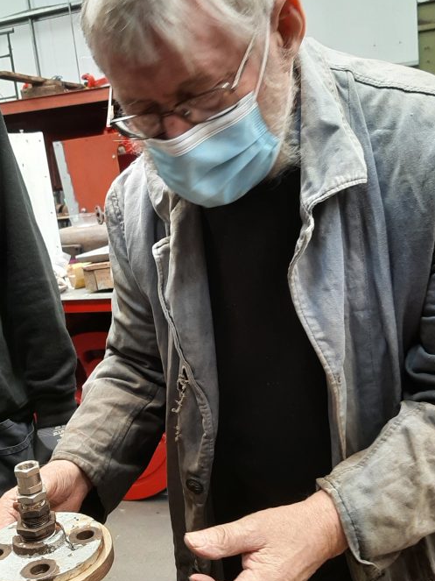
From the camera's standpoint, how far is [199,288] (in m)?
1.02

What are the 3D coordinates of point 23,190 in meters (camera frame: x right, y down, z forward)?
(-0.45, -0.23, 1.51)

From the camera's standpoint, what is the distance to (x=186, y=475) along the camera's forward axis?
109 cm

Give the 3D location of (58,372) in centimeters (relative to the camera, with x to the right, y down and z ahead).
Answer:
(-37, 19, 151)

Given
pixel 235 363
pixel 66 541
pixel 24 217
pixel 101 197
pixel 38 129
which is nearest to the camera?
pixel 66 541

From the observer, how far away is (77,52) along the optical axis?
7.51 metres

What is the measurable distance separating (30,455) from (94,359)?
5.49ft

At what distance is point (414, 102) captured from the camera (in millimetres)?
917

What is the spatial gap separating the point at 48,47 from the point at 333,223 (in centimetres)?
762

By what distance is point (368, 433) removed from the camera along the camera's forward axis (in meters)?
0.98

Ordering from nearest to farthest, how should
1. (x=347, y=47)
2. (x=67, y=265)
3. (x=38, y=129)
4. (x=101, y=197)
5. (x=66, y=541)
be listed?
(x=66, y=541), (x=67, y=265), (x=101, y=197), (x=38, y=129), (x=347, y=47)

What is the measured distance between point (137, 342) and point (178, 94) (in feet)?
1.64

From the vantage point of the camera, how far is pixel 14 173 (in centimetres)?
149

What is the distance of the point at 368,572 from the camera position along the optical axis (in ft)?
2.69

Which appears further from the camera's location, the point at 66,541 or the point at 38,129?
the point at 38,129

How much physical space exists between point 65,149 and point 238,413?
290 cm

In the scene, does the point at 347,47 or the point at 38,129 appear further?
the point at 347,47

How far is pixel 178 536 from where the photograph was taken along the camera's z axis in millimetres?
1196

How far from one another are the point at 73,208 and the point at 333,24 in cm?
346

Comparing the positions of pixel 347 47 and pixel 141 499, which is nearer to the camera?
pixel 141 499

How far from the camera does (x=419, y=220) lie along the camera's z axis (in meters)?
0.88

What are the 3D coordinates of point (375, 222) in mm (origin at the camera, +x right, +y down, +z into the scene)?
(214, -91, 903)

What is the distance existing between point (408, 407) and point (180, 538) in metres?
0.55
